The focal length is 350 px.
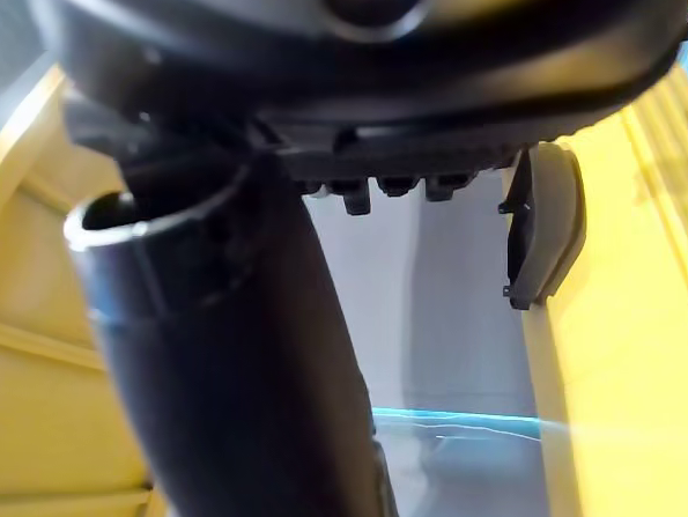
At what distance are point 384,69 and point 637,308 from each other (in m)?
0.27

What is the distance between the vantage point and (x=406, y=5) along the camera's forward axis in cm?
4.4

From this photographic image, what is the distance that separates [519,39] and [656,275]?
0.771 ft

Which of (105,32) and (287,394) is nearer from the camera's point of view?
(105,32)

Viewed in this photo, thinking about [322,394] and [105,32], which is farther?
[322,394]

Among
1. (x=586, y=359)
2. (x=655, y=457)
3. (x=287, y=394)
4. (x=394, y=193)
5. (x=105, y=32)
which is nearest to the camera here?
(x=105, y=32)

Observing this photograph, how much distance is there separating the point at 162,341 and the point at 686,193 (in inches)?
9.80

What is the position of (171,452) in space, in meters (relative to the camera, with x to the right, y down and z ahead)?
(-0.031, 0.035, 0.062)

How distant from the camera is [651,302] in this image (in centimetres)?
21.5

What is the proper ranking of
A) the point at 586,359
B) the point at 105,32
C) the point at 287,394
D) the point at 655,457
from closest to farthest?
the point at 105,32 → the point at 287,394 → the point at 655,457 → the point at 586,359

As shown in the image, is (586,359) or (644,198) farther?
(586,359)

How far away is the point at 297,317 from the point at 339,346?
0.059 feet

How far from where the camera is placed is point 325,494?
75 millimetres

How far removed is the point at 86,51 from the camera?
49 millimetres

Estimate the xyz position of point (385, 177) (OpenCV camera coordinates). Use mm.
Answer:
(10, -19, 83)

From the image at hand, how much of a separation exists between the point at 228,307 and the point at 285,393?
0.02 metres

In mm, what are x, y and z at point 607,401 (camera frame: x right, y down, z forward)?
(209, 114, 279)

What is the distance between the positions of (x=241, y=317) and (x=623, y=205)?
0.948 feet

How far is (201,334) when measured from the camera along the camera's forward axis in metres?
0.06

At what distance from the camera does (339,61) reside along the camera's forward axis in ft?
0.16

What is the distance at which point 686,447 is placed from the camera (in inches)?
7.02

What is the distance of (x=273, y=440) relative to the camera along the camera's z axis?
6.7 cm

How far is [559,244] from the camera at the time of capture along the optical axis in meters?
0.31
